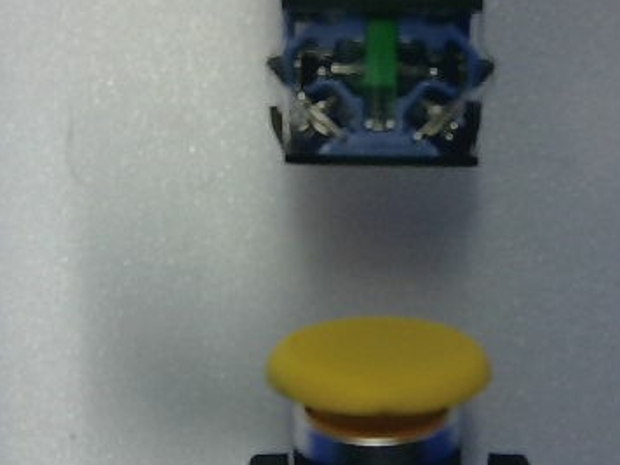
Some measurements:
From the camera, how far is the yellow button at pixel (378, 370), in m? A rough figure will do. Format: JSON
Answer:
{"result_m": 0.13}
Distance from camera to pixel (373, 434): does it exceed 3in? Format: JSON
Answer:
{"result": true}
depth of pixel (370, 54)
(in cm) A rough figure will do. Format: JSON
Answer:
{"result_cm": 13}
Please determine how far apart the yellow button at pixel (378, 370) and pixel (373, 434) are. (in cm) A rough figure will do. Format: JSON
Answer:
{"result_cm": 1}
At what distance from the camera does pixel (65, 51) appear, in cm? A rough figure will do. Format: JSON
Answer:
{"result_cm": 16}
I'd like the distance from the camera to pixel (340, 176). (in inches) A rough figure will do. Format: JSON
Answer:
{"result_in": 6}
